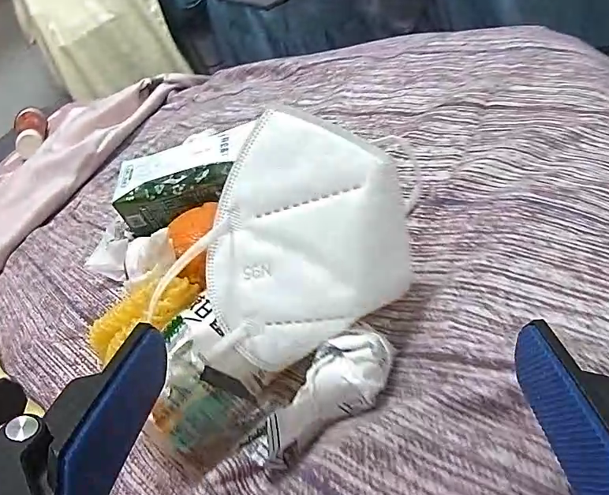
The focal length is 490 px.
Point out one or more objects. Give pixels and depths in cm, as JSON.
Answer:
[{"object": "mask", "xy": [310, 234], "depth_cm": 21.7}]

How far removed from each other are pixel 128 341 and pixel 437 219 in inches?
7.27

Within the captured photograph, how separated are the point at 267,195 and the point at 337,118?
171 millimetres

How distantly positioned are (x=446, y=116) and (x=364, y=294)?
5.73 inches

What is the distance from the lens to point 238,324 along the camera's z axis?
23.2 centimetres

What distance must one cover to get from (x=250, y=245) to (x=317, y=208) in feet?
0.127

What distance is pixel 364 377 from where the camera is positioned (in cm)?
20.2

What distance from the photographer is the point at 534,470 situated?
0.135 meters

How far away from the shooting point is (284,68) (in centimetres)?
51.7

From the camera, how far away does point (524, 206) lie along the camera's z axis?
21.1cm

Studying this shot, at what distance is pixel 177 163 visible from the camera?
1.088ft

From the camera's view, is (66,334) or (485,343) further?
(66,334)

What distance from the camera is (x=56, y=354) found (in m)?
0.308

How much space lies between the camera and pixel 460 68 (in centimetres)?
33.7

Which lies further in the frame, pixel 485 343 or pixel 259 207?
pixel 259 207

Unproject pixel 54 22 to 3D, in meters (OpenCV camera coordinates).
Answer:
(-0.856, -0.722, 1.347)

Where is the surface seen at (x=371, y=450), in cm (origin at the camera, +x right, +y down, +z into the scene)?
(2.3, 7.5, 16.8)

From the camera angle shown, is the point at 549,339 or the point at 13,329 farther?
the point at 13,329
